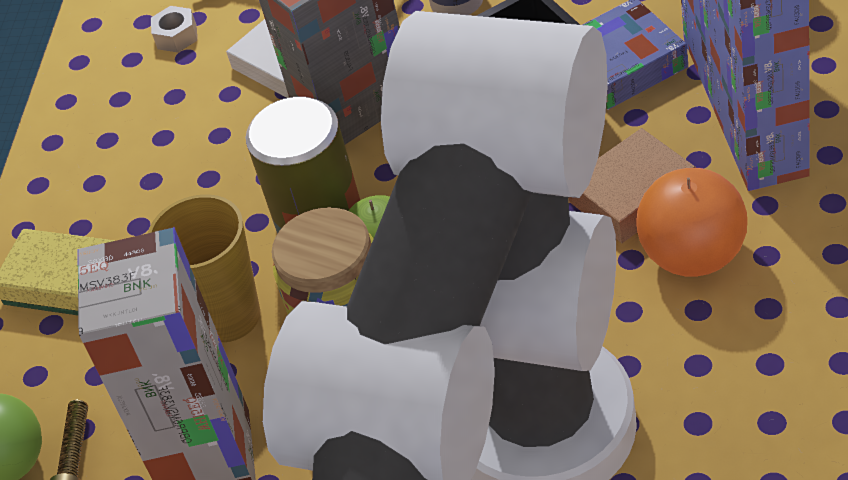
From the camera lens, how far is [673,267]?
1.316m

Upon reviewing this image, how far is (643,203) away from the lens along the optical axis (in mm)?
1324

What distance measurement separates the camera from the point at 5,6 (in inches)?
120.16

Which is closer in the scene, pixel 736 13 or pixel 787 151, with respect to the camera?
pixel 736 13

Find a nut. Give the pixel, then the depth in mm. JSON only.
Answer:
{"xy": [174, 29], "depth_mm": 1614}

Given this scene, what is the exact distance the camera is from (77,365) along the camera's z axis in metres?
1.391

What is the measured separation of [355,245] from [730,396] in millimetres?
294

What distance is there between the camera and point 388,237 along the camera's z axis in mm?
1042

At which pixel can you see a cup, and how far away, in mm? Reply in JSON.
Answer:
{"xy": [226, 271], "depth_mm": 1315}

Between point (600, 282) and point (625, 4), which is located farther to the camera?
point (625, 4)

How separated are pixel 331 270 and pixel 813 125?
0.434 m

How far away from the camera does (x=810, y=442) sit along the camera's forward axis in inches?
48.48

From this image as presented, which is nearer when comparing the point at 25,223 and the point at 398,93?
the point at 398,93

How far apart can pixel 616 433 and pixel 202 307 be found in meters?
0.302

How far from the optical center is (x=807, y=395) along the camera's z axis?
4.127 ft

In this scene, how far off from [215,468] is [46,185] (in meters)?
0.396

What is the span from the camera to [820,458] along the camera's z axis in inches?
48.09

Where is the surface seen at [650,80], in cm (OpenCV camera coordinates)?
(19.2, -13.5, 148.4)

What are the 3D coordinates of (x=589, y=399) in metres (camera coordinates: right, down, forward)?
(0.116, 0.112, 1.230)
